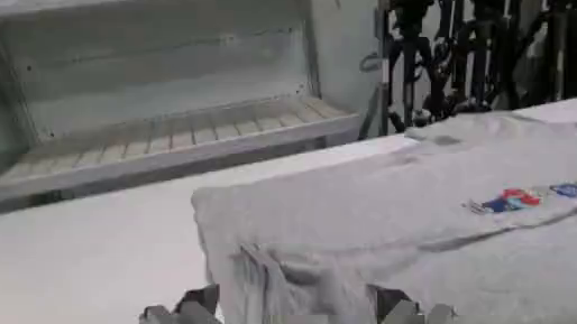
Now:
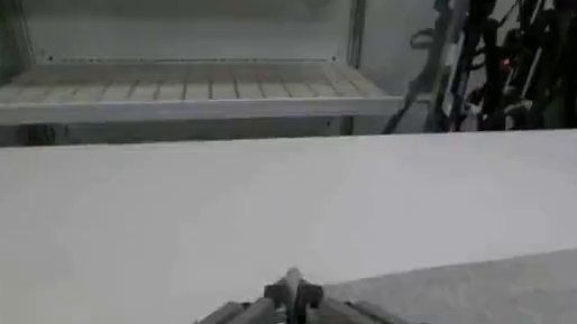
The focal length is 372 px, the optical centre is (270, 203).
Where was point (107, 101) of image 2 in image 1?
[107, 161]
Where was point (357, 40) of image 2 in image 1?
[314, 74]
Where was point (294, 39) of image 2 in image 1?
[260, 82]
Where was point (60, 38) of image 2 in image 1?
[57, 116]
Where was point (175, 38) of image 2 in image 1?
[157, 99]
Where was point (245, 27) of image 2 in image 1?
[216, 79]
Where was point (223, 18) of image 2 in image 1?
[196, 75]
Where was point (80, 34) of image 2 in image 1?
[74, 109]
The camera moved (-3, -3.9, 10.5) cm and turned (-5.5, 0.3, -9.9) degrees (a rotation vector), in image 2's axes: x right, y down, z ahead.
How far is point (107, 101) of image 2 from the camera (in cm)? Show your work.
Same point in image 1: (107, 161)
Lens distortion: small
Without the rotation = (107, 161) rotated by (5.5, -0.3, 9.9) degrees = (114, 96)
Disparity in x = 114 - 107 = 7 px, too small to triangulate
Depth ≈ 71.1 cm
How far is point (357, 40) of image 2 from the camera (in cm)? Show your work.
Same point in image 1: (314, 74)
Lens distortion: small
Without the rotation = (314, 74) rotated by (5.5, -0.3, 9.9) degrees = (339, 43)
Disparity in x = 339 - 357 = -18 px
Pixels from centre = 339 - 270 = 69 px
Depth = (focal length * move right - pixels from centre * move ahead) / disparity = (372 * (-3) - 69 * 10.5) / (-18) = (-1116 - 724.5) / (-18) = -1840.5 / (-18) = 102.2 cm
